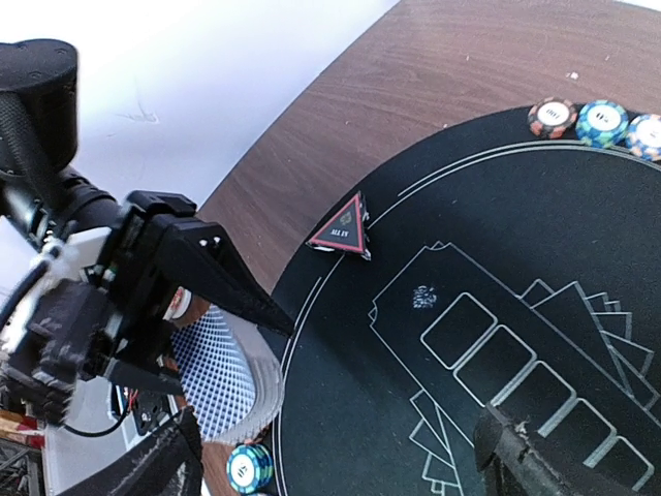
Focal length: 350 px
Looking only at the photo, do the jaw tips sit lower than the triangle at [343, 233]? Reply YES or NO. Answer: YES.
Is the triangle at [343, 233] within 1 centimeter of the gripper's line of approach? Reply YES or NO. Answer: NO.
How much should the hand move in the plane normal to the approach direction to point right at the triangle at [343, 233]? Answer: 0.4 centimeters right and 2.5 centimeters down.
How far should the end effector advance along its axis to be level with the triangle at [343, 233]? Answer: ~21.8 centimeters.
